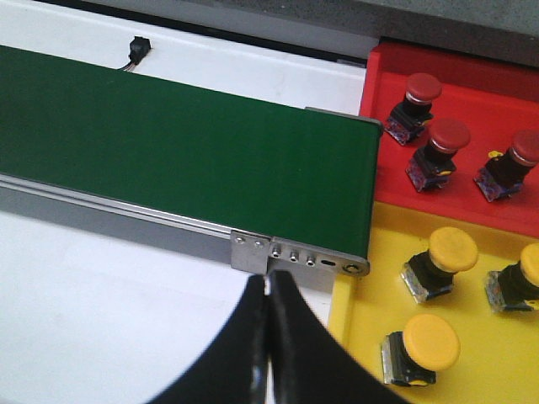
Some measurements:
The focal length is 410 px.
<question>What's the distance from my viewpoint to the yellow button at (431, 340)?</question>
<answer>about 28.2cm</answer>
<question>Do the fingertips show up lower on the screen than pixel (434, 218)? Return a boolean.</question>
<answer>true</answer>
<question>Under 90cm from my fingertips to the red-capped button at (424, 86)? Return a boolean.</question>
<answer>true</answer>
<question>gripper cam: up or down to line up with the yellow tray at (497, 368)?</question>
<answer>down</answer>
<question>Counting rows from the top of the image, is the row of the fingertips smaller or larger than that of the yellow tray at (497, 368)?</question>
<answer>smaller</answer>
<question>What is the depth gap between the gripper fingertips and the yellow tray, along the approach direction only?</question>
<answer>about 17.6cm</answer>
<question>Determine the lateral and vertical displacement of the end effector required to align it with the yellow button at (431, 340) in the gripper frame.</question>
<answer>10.7cm right, then 12.1cm down</answer>
